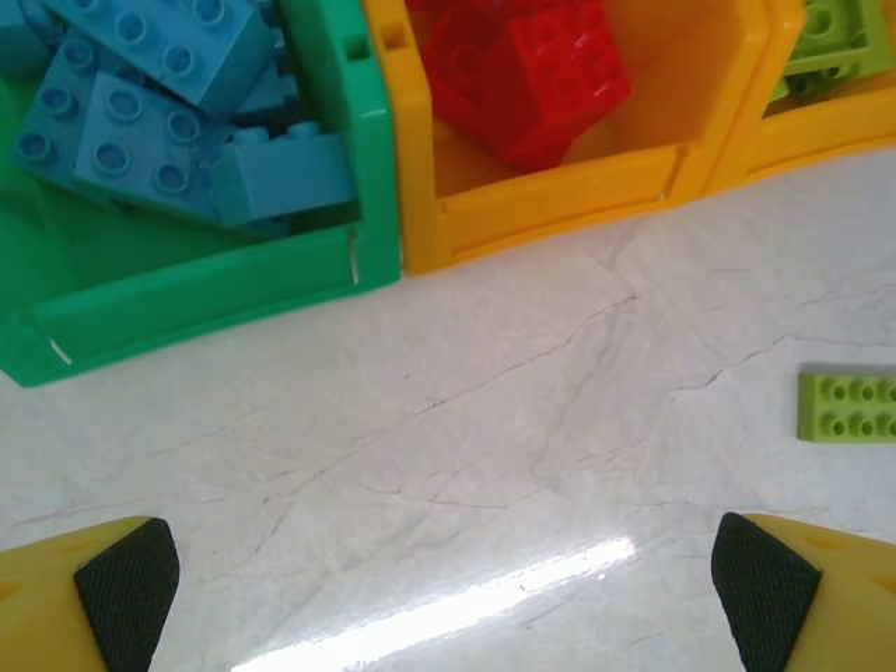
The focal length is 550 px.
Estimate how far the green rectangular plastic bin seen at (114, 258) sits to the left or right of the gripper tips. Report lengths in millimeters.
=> 116 mm left.
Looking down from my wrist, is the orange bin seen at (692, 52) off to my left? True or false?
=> False.
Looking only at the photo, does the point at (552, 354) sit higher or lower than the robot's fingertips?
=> Higher.
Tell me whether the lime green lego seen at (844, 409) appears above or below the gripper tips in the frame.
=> Above.
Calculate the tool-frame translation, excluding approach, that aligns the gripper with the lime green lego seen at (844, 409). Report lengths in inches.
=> 7.4 in right, 2.7 in down.
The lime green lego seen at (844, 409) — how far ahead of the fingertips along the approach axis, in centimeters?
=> Approximately 14.5 cm.
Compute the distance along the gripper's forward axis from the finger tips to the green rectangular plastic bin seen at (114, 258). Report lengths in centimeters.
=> Approximately 11.8 cm.
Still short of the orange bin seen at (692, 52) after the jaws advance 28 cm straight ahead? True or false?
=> False.
